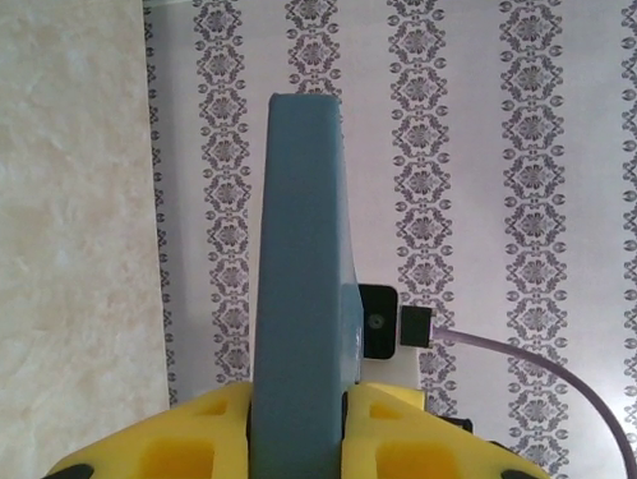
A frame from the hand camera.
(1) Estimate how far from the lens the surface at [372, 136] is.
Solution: Around 66.3 centimeters
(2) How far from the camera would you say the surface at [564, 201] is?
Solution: Around 63.0 centimeters
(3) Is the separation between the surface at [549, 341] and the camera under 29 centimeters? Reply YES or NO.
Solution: NO
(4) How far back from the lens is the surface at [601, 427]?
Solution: Around 65.1 centimeters
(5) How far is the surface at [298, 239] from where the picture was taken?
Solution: Around 8.8 centimeters
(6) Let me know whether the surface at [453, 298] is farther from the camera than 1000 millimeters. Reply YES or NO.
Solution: NO
